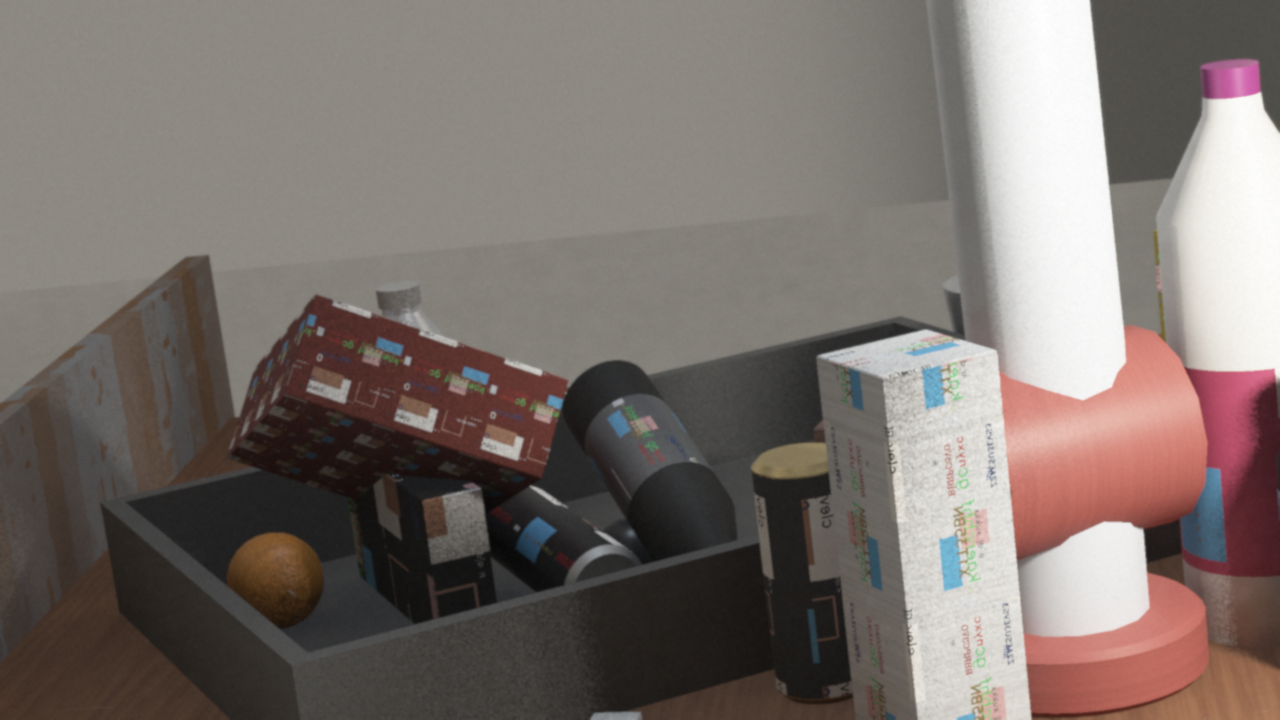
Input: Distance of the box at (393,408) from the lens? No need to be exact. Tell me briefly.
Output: About 1.6m.
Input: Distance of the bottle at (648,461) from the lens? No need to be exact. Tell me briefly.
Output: About 1.7m.
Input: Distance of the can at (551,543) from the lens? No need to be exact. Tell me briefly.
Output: About 1.6m.
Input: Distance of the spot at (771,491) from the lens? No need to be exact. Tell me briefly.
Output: About 1.5m.
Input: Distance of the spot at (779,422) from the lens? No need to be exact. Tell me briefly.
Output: About 2.0m.
